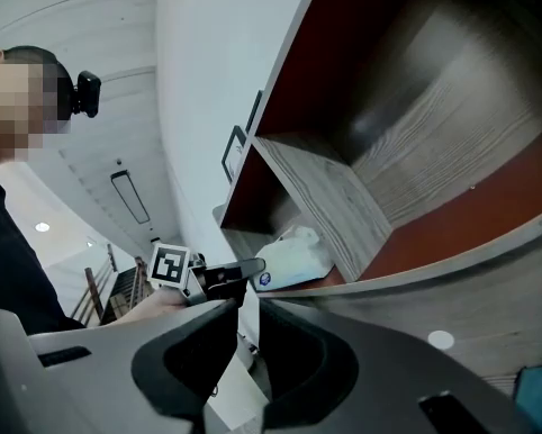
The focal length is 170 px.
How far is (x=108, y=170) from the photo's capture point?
1.48 metres

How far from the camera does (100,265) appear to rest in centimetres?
335.4

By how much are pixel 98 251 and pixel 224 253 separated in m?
5.50

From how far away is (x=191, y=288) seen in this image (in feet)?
0.74

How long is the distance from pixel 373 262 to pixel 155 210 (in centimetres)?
341.6

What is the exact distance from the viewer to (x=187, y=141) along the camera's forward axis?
0.88 meters

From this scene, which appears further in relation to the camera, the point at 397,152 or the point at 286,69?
the point at 397,152

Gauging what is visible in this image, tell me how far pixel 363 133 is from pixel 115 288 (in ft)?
20.03

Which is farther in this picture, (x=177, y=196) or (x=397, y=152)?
(x=177, y=196)

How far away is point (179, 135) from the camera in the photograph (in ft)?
3.24

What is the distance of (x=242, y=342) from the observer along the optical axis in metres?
1.49

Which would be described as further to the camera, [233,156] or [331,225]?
[233,156]

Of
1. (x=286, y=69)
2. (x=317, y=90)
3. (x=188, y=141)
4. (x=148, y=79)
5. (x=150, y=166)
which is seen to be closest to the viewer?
(x=286, y=69)

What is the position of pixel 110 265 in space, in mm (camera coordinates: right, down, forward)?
(-5055, 1575, 3904)

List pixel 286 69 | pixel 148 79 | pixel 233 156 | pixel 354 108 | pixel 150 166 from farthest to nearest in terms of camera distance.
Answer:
1. pixel 150 166
2. pixel 148 79
3. pixel 233 156
4. pixel 354 108
5. pixel 286 69

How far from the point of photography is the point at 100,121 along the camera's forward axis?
1012 mm

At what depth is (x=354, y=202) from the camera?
0.22 meters

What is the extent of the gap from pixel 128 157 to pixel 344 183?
91.37 inches

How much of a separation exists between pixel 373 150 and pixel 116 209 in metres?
3.18

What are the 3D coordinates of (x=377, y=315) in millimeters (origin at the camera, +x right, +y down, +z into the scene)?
(224, 199, 299)

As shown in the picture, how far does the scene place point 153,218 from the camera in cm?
289.7

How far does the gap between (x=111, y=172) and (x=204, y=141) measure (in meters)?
1.87

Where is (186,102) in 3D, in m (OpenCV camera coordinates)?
(-0.411, -0.582, 0.697)
